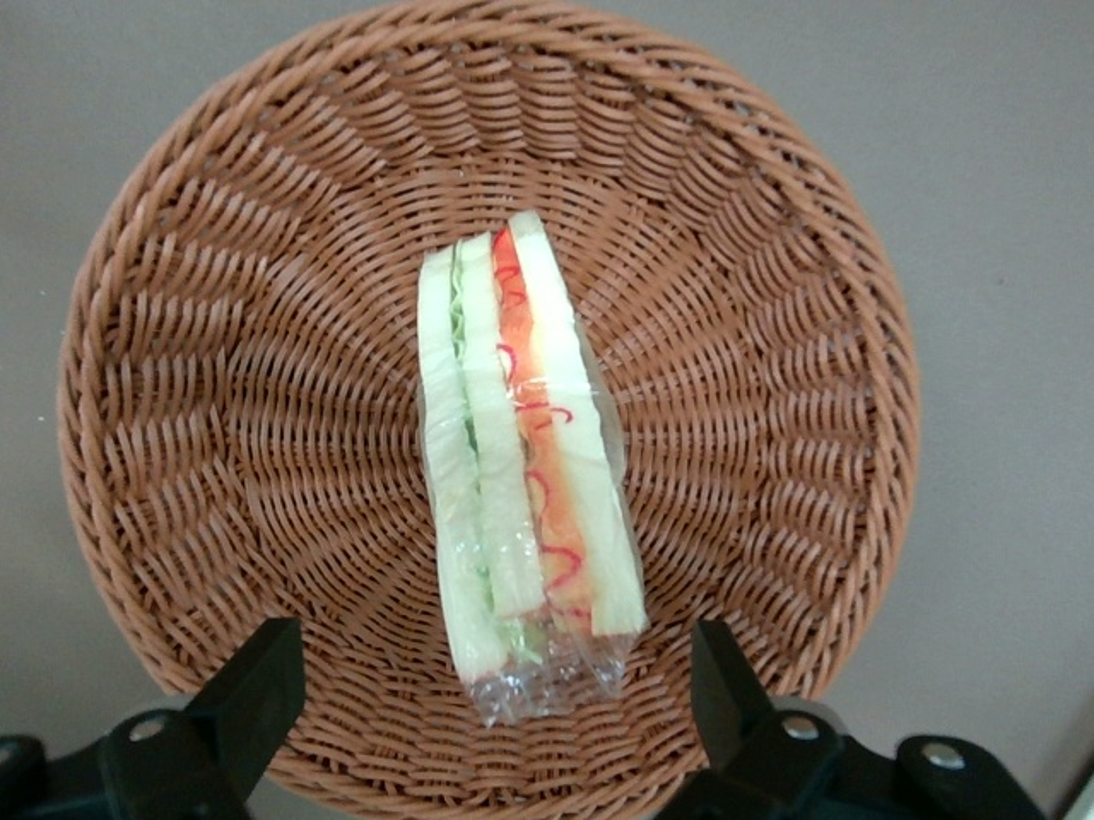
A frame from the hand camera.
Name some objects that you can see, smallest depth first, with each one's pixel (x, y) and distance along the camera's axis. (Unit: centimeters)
1. wrapped sandwich: [539, 571]; 15.9 cm
2. brown wicker basket: [236, 395]; 26.6 cm

